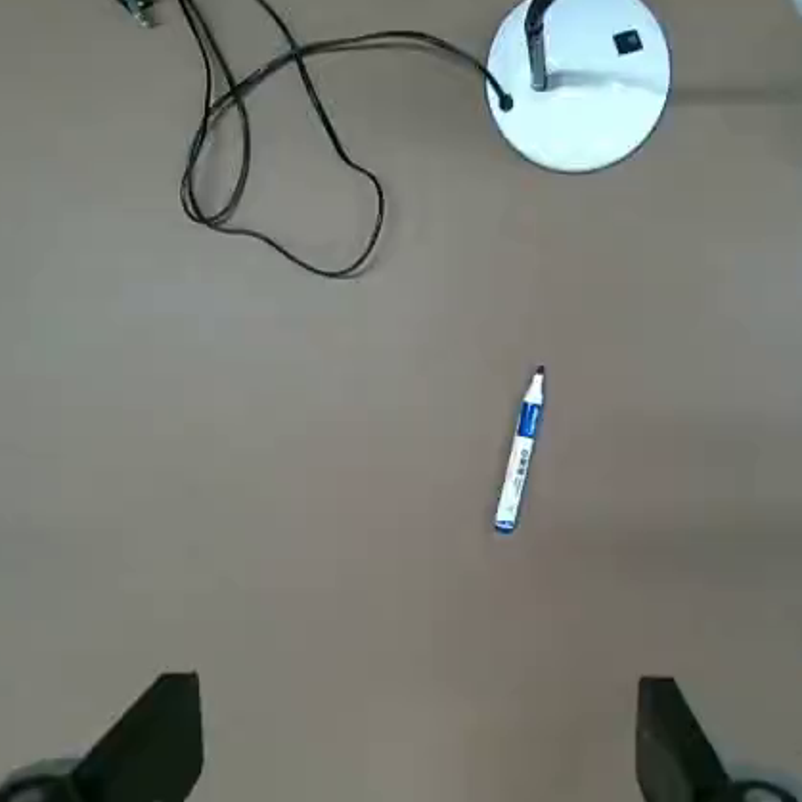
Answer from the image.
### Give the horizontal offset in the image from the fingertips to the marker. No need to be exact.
Right: 5 centimetres

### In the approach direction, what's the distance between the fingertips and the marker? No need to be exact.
About 44 centimetres

